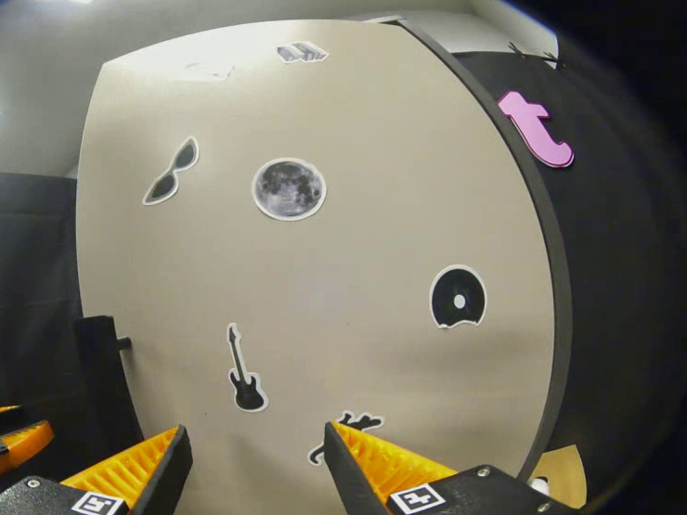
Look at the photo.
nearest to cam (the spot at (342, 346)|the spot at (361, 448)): spot at (361, 448)
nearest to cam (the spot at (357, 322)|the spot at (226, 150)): spot at (357, 322)
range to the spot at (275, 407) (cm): 14.6
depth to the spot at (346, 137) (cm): 15.9
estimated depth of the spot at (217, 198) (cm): 16.7
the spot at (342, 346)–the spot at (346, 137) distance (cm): 12.9
